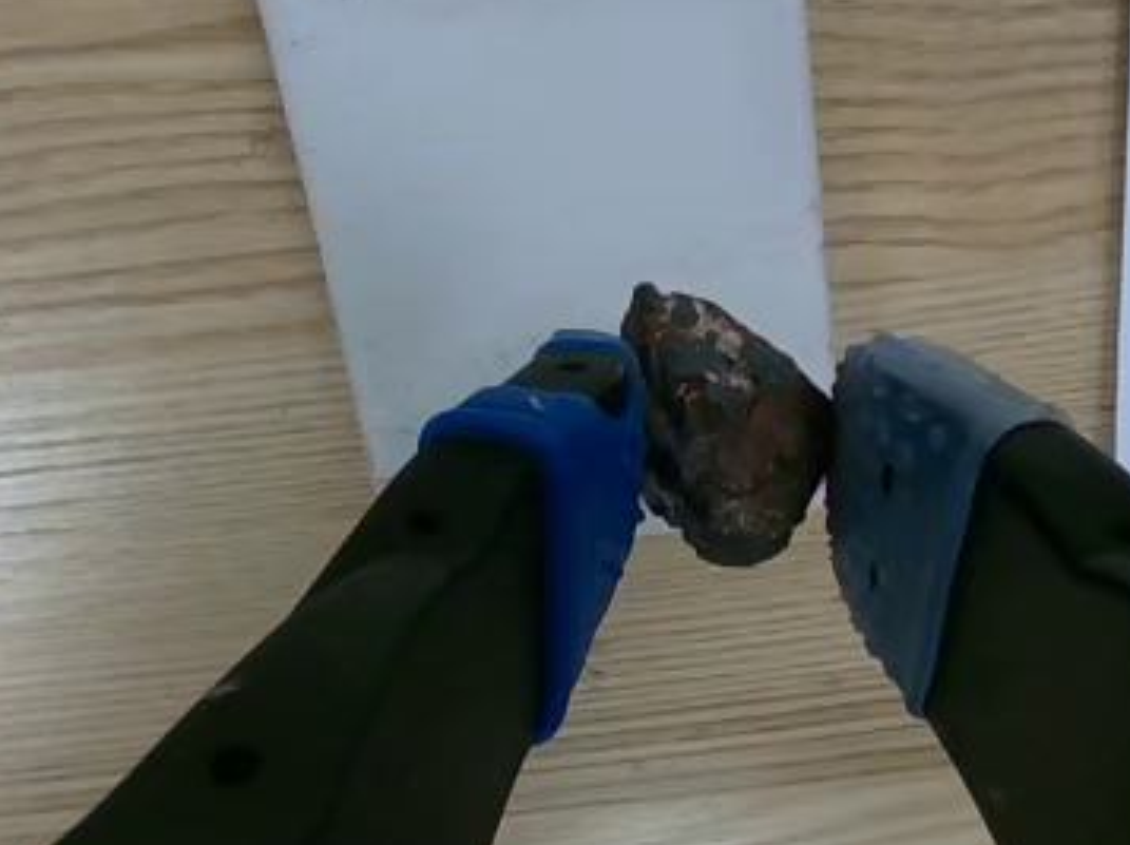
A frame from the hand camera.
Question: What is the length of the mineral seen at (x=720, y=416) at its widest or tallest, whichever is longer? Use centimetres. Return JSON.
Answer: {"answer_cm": 2.9}

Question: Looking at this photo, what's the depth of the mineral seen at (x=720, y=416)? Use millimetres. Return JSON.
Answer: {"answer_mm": 131}

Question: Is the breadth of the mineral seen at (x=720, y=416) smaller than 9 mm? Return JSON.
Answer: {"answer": false}

